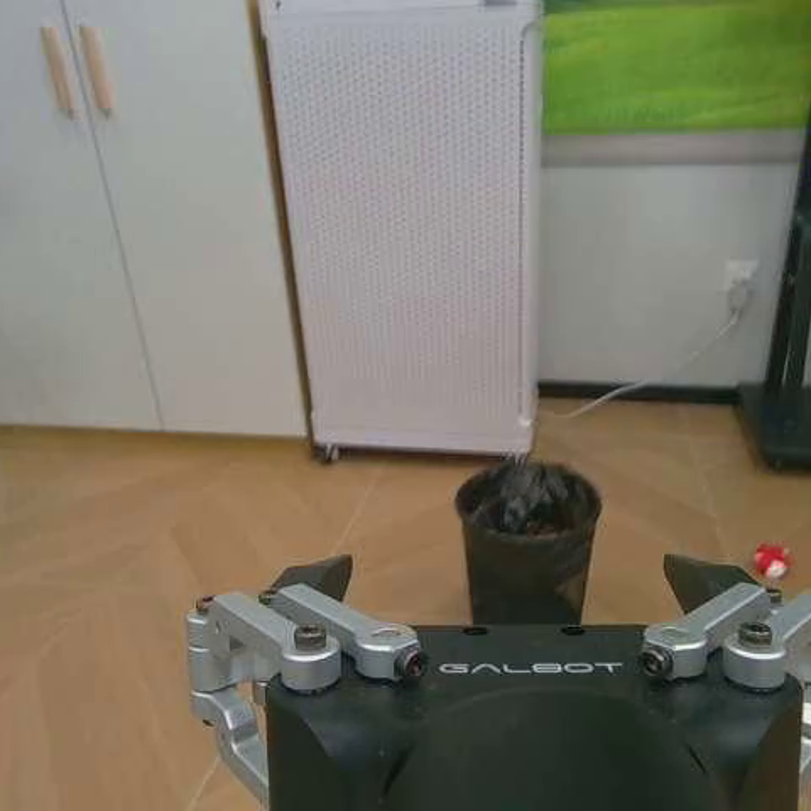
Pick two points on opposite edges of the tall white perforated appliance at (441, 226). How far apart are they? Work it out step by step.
Actual size ≈ 55.7 cm
Endpoints: (291, 226), (536, 226)
Size in pixels = 536 − 291 = 245 px
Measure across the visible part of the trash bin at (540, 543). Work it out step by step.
Actual size ≈ 20.1 cm
Endpoints: (465, 543), (592, 543)
Size in pixels = 592 − 465 = 127 px
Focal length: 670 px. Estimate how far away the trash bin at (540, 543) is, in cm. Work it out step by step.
Distance from the camera = focal length × actual size ÷ size in pixels = 670 × 20.1 ÷ 127 = 106.0 cm
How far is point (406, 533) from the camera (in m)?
1.459
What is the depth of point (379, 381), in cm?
165.0
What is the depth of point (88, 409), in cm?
181.4
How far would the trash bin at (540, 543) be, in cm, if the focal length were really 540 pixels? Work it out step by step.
Distance from the camera = focal length × actual size ÷ size in pixels = 540 × 20.1 ÷ 127 = 85.5 cm
